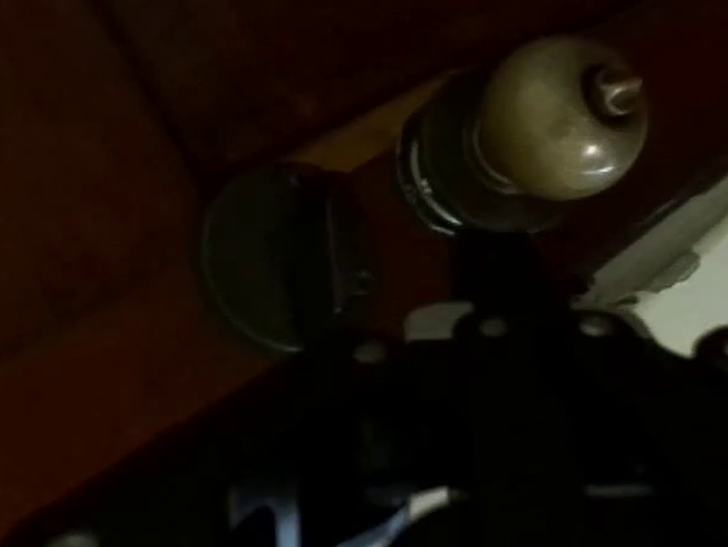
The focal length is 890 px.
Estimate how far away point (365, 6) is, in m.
0.357
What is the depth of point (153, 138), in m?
0.284
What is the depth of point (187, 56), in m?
0.316
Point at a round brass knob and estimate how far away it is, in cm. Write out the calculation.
Pixel: (561, 110)
Opposite edges: (482, 100), (645, 136)
Span in pixels = √((645 − 482)² + (136 − 100)²) = 167 px
True span ≈ 5.1 cm
Depth = focal length × true span ÷ span in pixels = 890 × 5.1 ÷ 167 = 27.2 cm
